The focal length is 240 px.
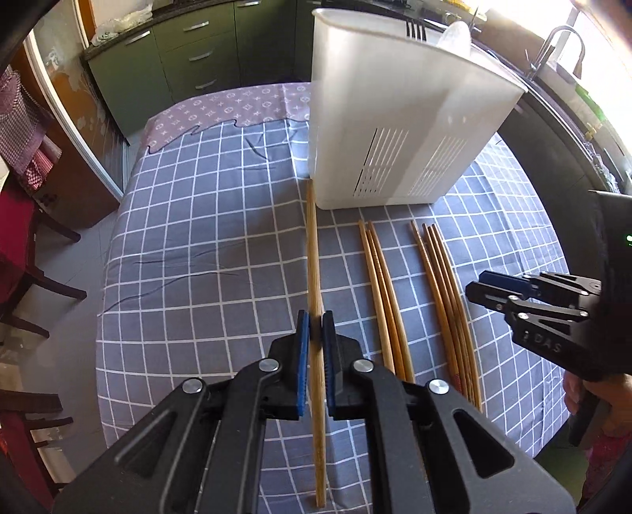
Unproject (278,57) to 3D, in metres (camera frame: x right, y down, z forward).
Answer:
(-0.244, -1.392, 1.241)

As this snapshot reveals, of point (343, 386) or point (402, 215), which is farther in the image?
point (402, 215)

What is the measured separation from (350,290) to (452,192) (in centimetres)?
17.6

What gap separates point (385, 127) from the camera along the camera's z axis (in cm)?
12.8

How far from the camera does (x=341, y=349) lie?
0.302 feet

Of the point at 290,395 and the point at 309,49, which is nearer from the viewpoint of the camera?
the point at 290,395

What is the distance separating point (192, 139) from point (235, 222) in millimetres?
145

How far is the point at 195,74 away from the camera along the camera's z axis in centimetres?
105.1

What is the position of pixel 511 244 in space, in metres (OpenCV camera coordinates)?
(0.240, -0.017, 0.222)

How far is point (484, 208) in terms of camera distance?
239 mm

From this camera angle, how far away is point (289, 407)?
0.216 feet

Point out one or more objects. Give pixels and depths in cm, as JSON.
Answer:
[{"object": "white utensil holder", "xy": [395, 119], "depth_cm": 12.1}]

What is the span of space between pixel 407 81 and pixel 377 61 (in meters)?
0.021

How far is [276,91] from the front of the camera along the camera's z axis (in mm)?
294

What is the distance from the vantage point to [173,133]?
253 mm

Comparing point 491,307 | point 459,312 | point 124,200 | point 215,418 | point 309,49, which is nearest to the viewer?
point 215,418

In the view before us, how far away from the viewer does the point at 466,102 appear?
10.4 cm

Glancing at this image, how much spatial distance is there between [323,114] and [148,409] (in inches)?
9.97
